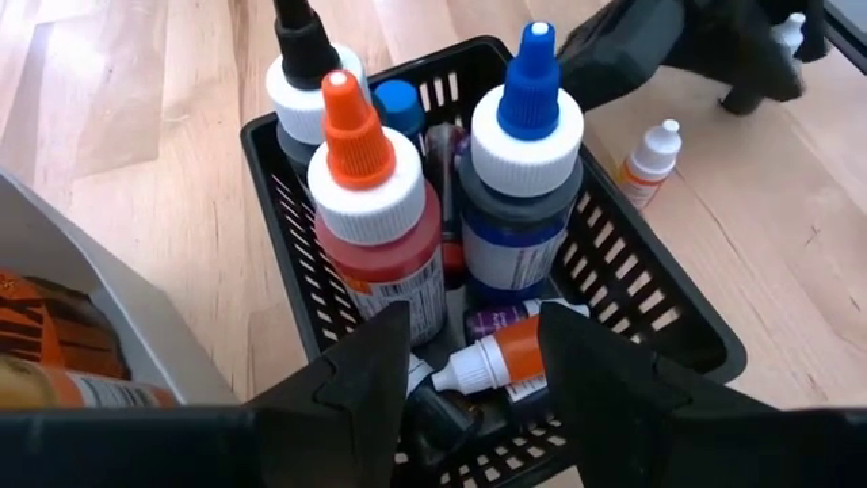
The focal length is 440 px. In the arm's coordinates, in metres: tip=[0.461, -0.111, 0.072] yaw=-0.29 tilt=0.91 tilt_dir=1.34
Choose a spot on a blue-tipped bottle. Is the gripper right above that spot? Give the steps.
Blue-tipped bottle: pixel (522, 175)
Spot straight below the gripper: (478, 373)
Offset right in the image ≈ 0.013 m
Offset up in the image ≈ 0.028 m
Image right, in the arm's axes = (cos(yaw), sin(yaw)) = (cos(-0.29), sin(-0.29)) = (0.958, -0.286)
Image up, in the arm's axes = (-sin(yaw), cos(yaw)) = (0.286, 0.958)
Move = offset right × image right + offset up × image up = 0.013 × (0.958, -0.286) + 0.028 × (0.286, 0.958) = (0.020, 0.023) m
Target = tip + move = (0.461, -0.111) + (0.020, 0.023) = (0.481, -0.088) m
Length of the move = √(0.020² + 0.023²) = 0.030 m
Lined up (within 0.02 m)? 0.030 ≥ 0.02, so no
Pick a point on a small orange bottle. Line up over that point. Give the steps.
Small orange bottle: pixel (501, 361)
Spot straight below the gripper: (478, 373)
Offset right in the image ≈ 0.007 m
Offset up in the image ≈ 0.003 m
Image right, in the arm's axes = (cos(yaw), sin(yaw)) = (cos(-0.29), sin(-0.29)) = (0.958, -0.286)
Image up, in the arm's axes = (-sin(yaw), cos(yaw)) = (0.286, 0.958)
Move = offset right × image right + offset up × image up = 0.007 × (0.958, -0.286) + 0.003 × (0.286, 0.958) = (0.008, 0.001) m
Target = tip + move = (0.461, -0.111) + (0.008, 0.001) = (0.469, -0.110) m
Length of the move = √(0.008² + 0.001²) = 0.008 m
Lined up before moving (within 0.02 m)? 0.008 < 0.02, so yes
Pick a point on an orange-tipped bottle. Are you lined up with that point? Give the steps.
Orange-tipped bottle: pixel (377, 204)
Spot straight below the gripper: (478, 373)
Offset right in the image ≈ -0.021 m
Offset up in the image ≈ 0.018 m
Image right, in the arm's axes = (cos(yaw), sin(yaw)) = (cos(-0.29), sin(-0.29)) = (0.958, -0.286)
Image up, in the arm's axes = (-sin(yaw), cos(yaw)) = (0.286, 0.958)
Move = offset right × image right + offset up × image up = -0.021 × (0.958, -0.286) + 0.018 × (0.286, 0.958) = (-0.015, 0.023) m
Target = tip + move = (0.461, -0.111) + (-0.015, 0.023) = (0.446, -0.088) m
Length of the move = √((-0.015)² + 0.023²) = 0.027 m
Lined up (within 0.02 m)? 0.027 ≥ 0.02, so no
